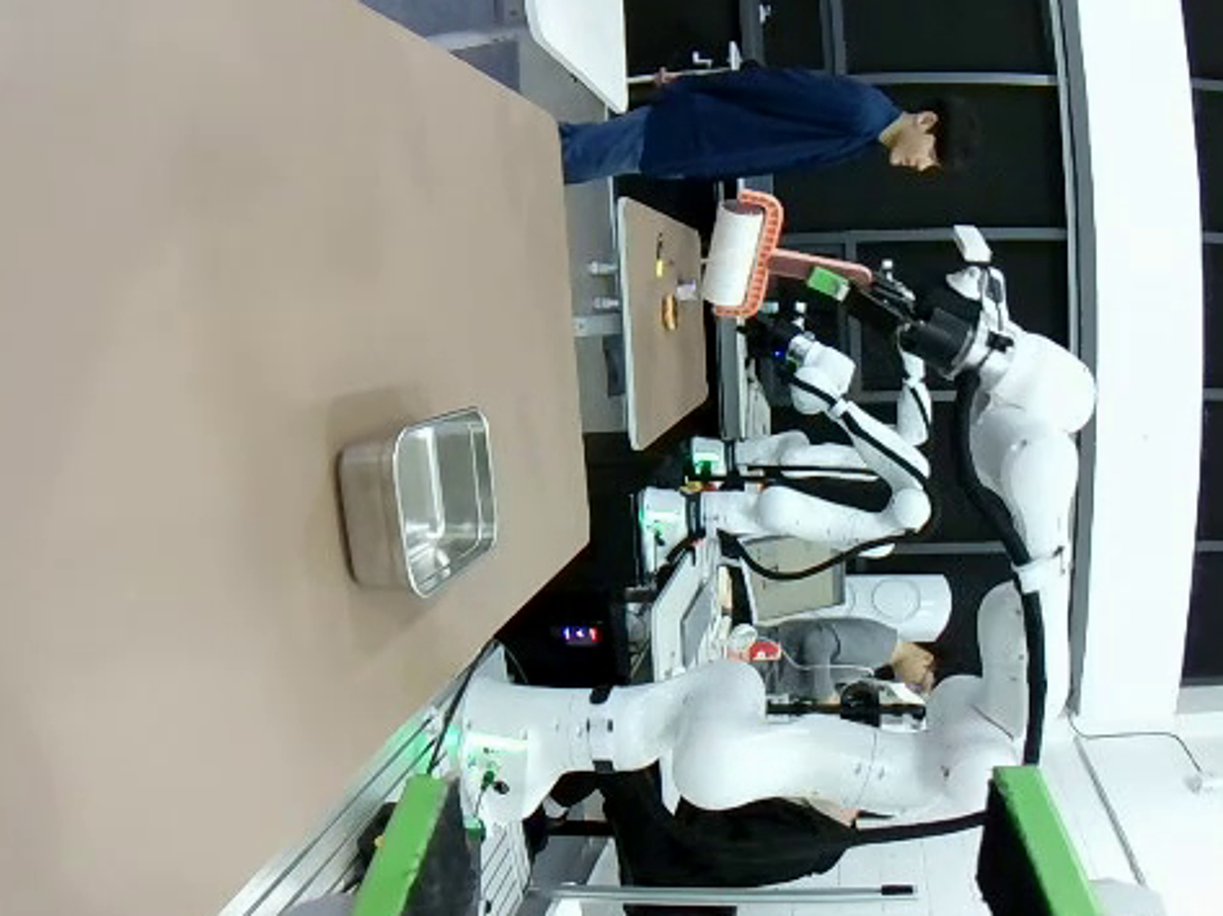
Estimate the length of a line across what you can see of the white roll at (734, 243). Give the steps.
Physical size ≈ 10.2 cm
Endpoints: (721, 306), (743, 208)
Apparent size = sqrt((743 - 721)^2 + (306 - 208)^2) = 100 px
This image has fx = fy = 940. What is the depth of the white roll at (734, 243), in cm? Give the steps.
Depth = focal length * physical size / apparent size = 940 * 10.2 / 100 = 95.9 cm
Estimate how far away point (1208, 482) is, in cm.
402.2
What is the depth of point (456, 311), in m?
0.867
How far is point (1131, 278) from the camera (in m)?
3.761
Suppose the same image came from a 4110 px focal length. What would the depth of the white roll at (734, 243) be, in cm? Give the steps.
Depth = focal length * physical size / apparent size = 4110 * 10.2 / 100 = 419.2 cm
